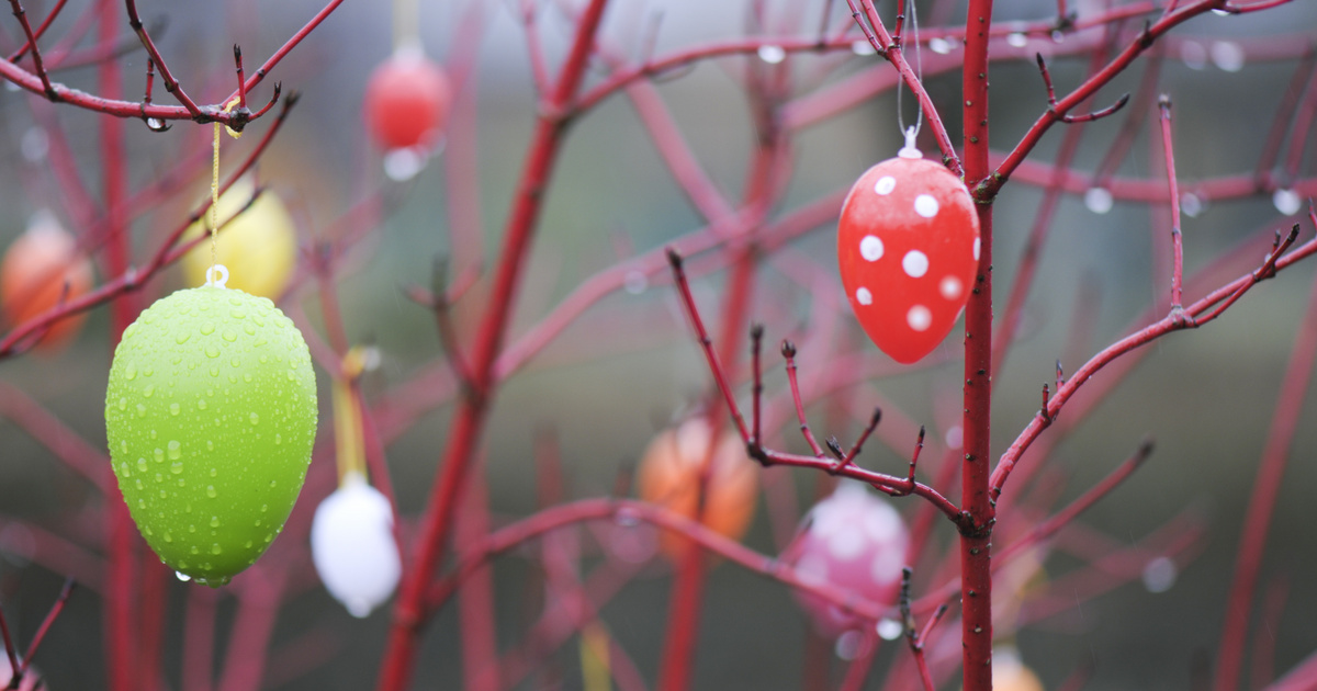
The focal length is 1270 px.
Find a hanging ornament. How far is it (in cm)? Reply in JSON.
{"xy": [212, 422], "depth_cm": 24.1}
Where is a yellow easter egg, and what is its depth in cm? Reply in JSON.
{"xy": [248, 242], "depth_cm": 45.4}
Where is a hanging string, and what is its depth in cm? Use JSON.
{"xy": [216, 265], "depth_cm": 26.0}
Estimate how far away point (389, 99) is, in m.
0.484
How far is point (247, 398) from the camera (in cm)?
24.3
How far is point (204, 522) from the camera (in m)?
0.246
